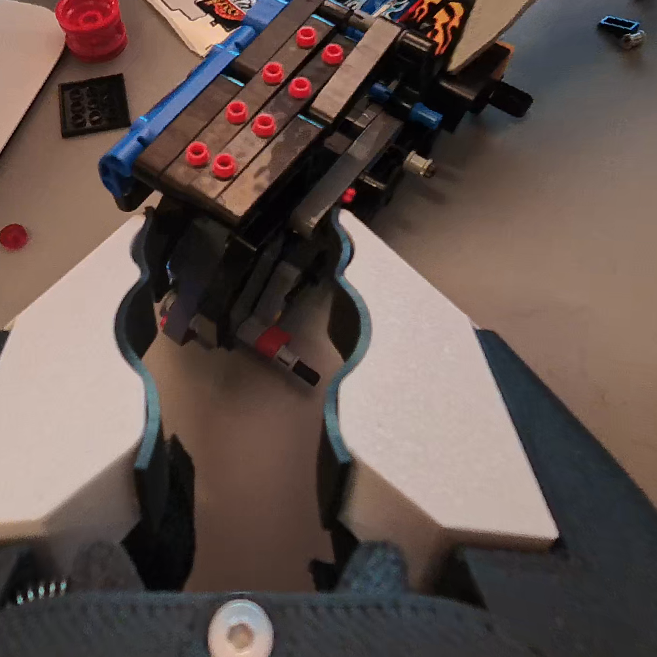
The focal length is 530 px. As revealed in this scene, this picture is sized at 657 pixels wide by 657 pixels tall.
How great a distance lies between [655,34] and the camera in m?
0.280

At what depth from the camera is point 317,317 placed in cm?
20.6

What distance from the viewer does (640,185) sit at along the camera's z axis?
24.5 cm

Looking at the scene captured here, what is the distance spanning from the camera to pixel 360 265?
110mm

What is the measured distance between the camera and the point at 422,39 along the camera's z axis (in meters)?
0.155

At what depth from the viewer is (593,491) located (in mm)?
75

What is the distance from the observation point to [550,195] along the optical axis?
23.8 cm

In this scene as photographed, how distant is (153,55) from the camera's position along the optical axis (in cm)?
24.2

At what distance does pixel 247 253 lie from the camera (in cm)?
13.2
